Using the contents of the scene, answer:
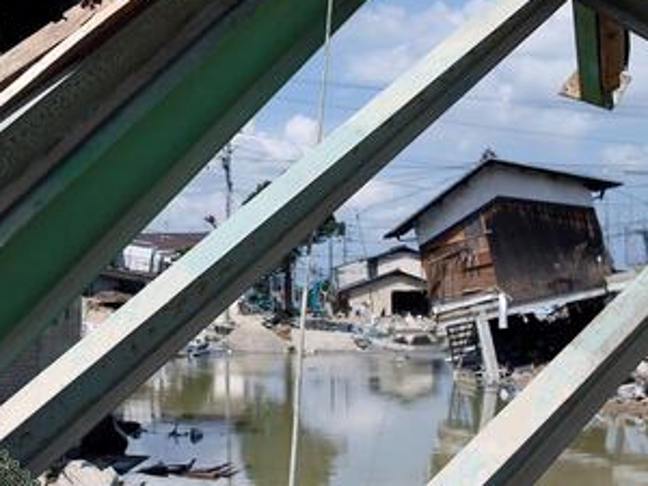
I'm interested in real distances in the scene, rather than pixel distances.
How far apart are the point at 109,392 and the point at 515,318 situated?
32.8m

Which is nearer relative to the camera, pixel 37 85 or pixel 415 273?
pixel 37 85

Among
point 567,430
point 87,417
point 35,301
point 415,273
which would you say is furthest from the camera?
point 415,273

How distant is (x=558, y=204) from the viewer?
3578cm

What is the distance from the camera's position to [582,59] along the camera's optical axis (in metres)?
6.52

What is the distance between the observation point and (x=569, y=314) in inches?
1386

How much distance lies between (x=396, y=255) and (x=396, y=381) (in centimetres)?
2247

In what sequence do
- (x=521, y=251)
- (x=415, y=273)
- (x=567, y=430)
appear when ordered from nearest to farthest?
(x=567, y=430), (x=521, y=251), (x=415, y=273)

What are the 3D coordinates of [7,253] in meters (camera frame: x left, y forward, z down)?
(1.00, 3.42, 0.03)

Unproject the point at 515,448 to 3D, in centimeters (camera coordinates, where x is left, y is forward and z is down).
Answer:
(-37, 216, 40)

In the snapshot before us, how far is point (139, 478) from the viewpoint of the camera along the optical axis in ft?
47.5

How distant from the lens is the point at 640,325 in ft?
8.02

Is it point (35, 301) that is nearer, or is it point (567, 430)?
point (567, 430)

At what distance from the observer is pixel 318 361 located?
41.0 meters

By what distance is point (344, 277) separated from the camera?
62.3 metres

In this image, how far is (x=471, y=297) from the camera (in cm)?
3522

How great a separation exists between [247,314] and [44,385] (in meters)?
51.4

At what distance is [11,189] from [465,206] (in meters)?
32.4

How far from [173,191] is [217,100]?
0.38m

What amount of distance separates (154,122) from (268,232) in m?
1.03

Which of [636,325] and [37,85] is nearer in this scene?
[636,325]

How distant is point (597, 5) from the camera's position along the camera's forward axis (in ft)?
11.9

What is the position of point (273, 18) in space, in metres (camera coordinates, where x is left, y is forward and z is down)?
(0.20, 4.23, -0.87)
